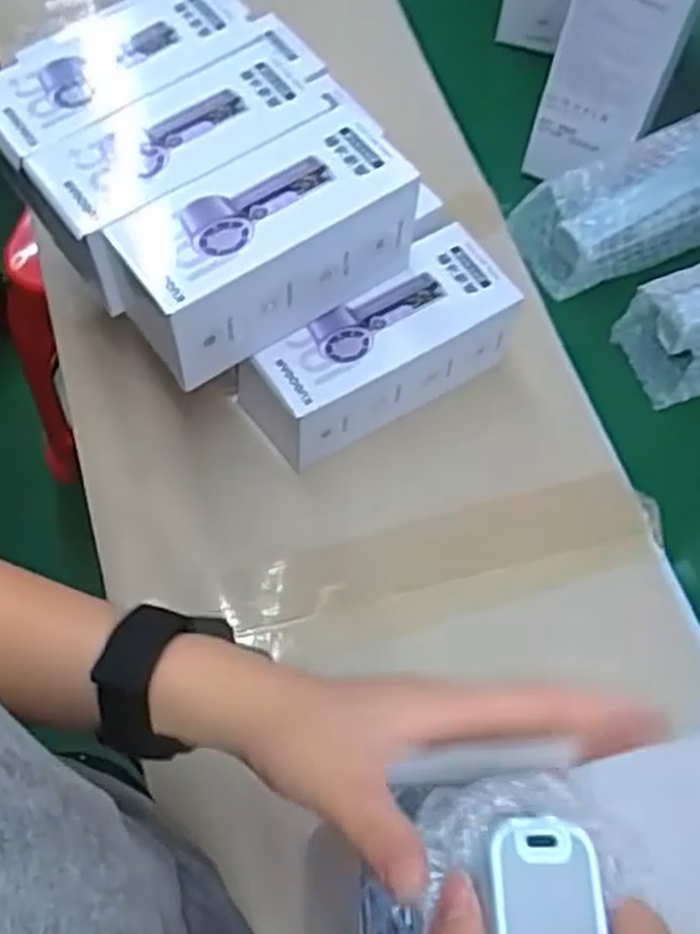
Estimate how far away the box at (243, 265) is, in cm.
49.5
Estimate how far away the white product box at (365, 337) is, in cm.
54.6
